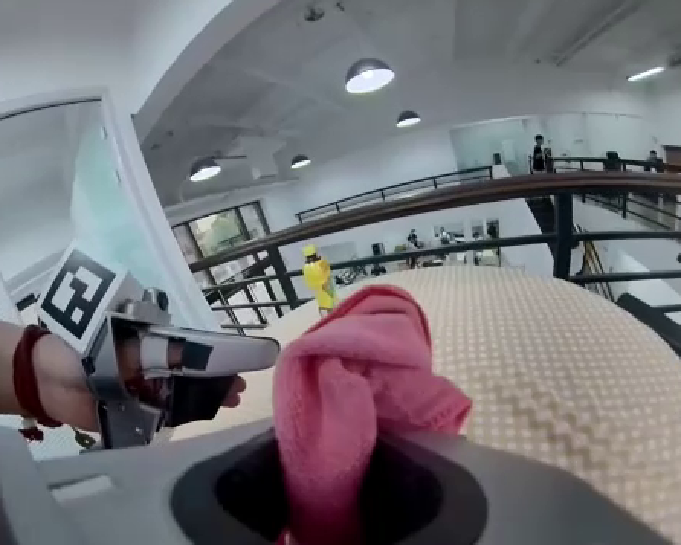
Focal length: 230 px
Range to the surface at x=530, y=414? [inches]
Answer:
8.9
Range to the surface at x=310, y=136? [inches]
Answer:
253.2
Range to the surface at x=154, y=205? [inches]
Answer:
54.7
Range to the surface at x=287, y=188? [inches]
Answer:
315.5
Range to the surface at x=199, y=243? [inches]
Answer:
219.4
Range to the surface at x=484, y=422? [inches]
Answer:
9.7
